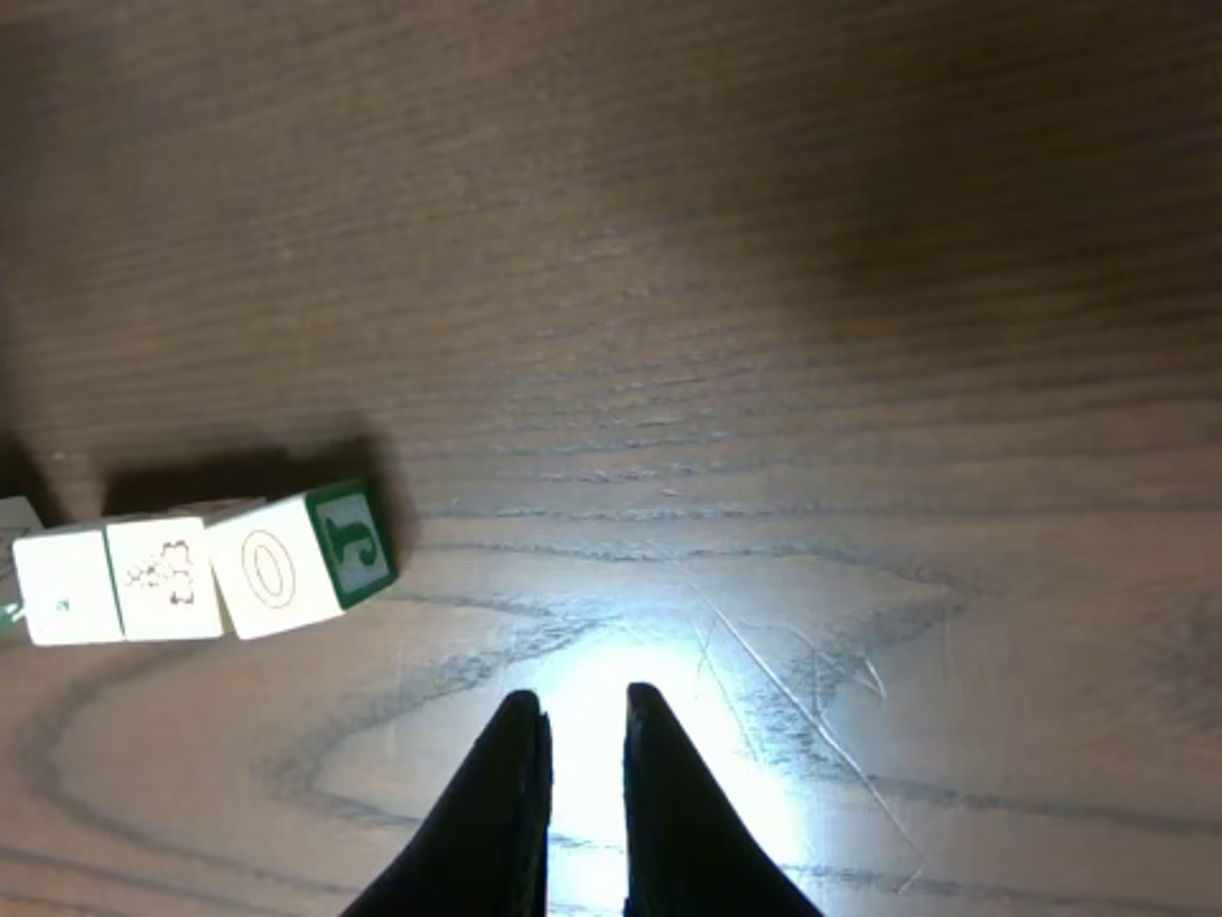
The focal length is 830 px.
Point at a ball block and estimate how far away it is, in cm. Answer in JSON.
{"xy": [154, 546], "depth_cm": 20.4}
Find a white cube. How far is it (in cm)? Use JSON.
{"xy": [301, 548], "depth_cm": 19.3}
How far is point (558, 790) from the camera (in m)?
0.216
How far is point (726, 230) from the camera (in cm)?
18.9
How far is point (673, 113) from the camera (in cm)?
18.9
